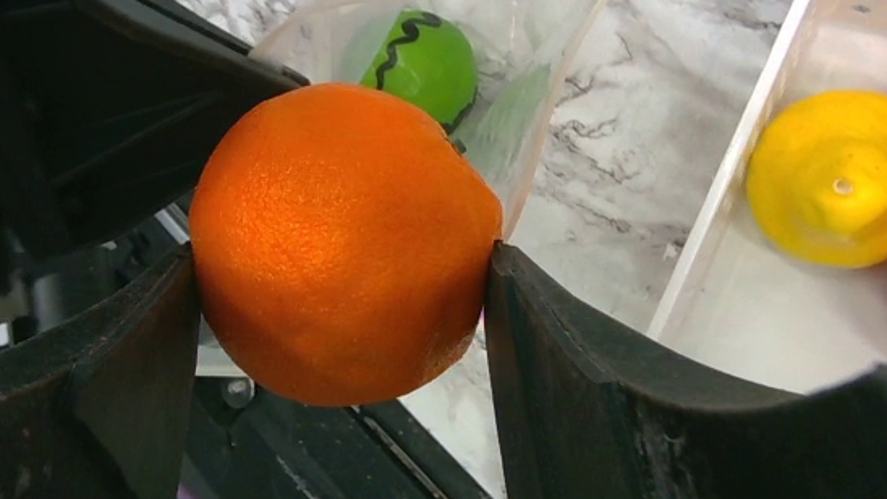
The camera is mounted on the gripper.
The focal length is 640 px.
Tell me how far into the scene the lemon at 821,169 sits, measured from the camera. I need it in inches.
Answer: 9.3 inches
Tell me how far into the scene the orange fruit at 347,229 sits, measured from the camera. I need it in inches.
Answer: 4.7 inches
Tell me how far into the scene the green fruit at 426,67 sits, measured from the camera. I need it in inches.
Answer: 13.1 inches
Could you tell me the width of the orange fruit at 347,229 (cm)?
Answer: 6.3 centimetres
